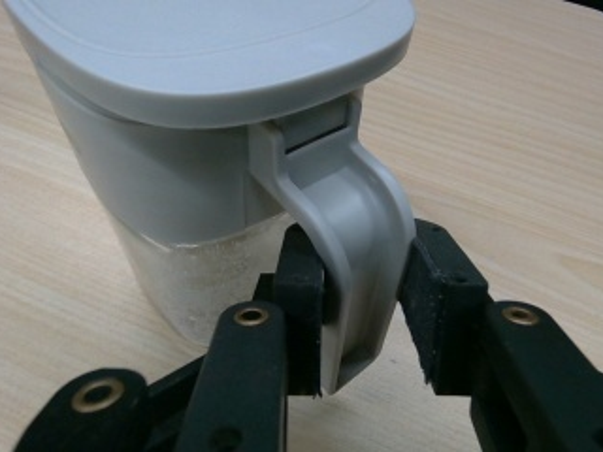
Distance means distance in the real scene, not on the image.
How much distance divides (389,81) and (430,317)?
9.22 inches

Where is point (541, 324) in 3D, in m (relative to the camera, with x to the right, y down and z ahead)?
(0.040, 0.017, 0.066)

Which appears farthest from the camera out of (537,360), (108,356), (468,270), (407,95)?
(407,95)

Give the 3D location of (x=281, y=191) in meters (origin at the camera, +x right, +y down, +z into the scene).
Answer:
(-0.004, -0.007, 0.079)

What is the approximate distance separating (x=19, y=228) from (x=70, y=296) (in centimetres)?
4.4

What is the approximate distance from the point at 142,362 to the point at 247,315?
0.100m

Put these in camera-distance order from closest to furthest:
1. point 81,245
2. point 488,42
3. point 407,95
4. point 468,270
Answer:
point 468,270 < point 81,245 < point 407,95 < point 488,42

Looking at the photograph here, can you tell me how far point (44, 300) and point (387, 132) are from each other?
0.626 feet

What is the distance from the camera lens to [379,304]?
99 mm

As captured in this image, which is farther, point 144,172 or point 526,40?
point 526,40

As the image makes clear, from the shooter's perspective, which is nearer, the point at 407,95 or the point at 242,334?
the point at 242,334

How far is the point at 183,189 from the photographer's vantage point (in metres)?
0.096

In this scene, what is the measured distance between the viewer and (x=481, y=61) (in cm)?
30.7

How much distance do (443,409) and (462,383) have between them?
0.082m

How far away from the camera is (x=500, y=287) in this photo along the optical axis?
182 mm

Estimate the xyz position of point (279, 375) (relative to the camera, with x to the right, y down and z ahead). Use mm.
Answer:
(-3, 21, 57)

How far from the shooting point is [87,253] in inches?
7.06

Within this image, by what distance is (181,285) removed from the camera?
0.368 feet

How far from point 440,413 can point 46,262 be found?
168 millimetres

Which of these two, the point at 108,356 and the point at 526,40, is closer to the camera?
the point at 108,356

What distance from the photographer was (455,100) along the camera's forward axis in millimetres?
271

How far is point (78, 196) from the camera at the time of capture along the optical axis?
0.198 metres

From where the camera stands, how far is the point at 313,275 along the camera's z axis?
78mm
